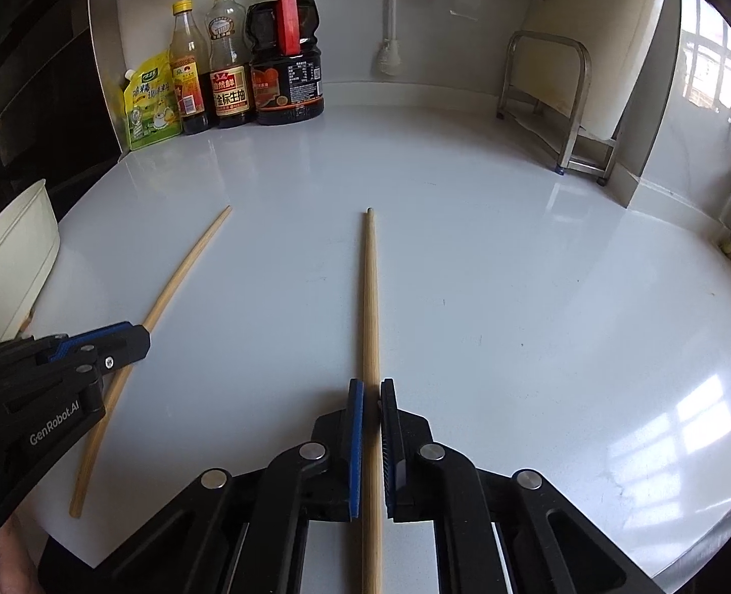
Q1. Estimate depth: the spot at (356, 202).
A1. 22.8 cm

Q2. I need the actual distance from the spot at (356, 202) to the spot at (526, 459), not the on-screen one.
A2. 19.9 cm

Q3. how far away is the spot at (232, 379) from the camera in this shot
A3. 13.3 cm

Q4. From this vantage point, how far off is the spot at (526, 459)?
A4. 10.6 cm

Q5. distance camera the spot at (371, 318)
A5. 15.3 cm

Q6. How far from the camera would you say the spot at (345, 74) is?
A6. 40.7 cm

